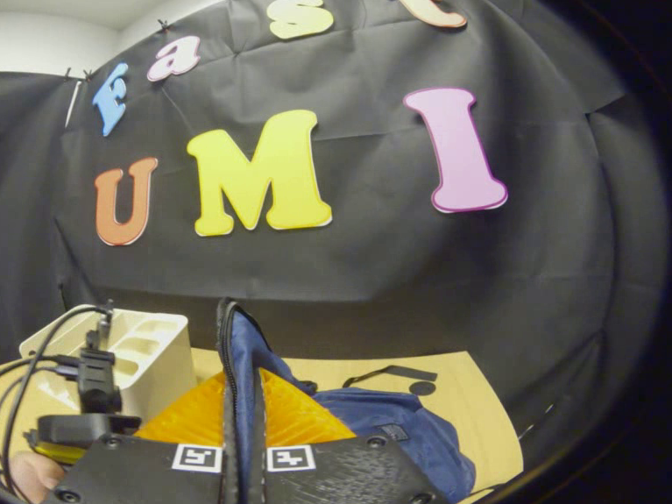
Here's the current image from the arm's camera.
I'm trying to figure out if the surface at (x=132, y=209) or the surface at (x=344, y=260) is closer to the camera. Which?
the surface at (x=344, y=260)
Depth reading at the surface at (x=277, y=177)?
25.2in
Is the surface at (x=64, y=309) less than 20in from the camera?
no
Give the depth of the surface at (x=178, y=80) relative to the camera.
27.8in
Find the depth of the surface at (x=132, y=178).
29.4in
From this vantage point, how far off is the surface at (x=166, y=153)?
28.4in
